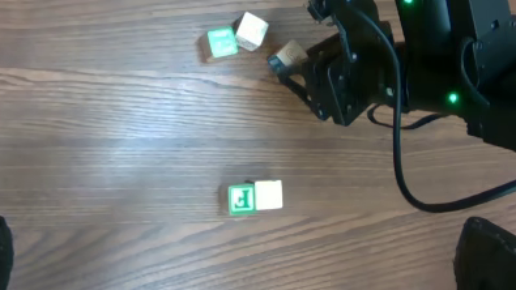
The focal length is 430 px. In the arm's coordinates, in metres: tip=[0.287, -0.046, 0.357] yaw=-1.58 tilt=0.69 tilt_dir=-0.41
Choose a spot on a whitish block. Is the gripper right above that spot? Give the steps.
Whitish block: pixel (250, 32)
Going straight down, the gripper lands at: (117, 177)
Gap right in the picture ≈ 0.134 m
Gap up in the picture ≈ 0.159 m
Picture right, in the arm's axes = (cos(yaw), sin(yaw)) = (cos(-1.58), sin(-1.58)) = (-0.009, -1.000)
Picture up, in the arm's axes = (-sin(yaw), cos(yaw)) = (1.000, -0.009)
Move = gap right × picture right + gap up × picture up = 0.134 × (-0.009, -1.000) + 0.159 × (1.000, -0.009) = (0.158, -0.135) m
Goal = tip + move = (0.287, -0.046) + (0.158, -0.135) = (0.445, -0.181) m
Length of the move = √(0.158² + (-0.135)²) = 0.208 m
Lined up (within 0.02 m)? 0.208 ≥ 0.02, so no
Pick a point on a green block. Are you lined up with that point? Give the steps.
Green block: pixel (242, 192)
Going straight down, the gripper lands at: (117, 177)
Gap right in the picture ≈ 0.126 m
Gap up in the picture ≈ -0.015 m
Picture right, in the arm's axes = (cos(yaw), sin(yaw)) = (cos(-1.58), sin(-1.58)) = (-0.009, -1.000)
Picture up, in the arm's axes = (-sin(yaw), cos(yaw)) = (1.000, -0.009)
Move = gap right × picture right + gap up × picture up = 0.126 × (-0.009, -1.000) + (-0.015) × (1.000, -0.009) = (-0.016, -0.126) m
Goal = tip + move = (0.287, -0.046) + (-0.016, -0.126) = (0.271, -0.172) m
Length of the move = √((-0.016)² + (-0.126)²) = 0.127 m
Lined up (within 0.02 m)? 0.127 ≥ 0.02, so no
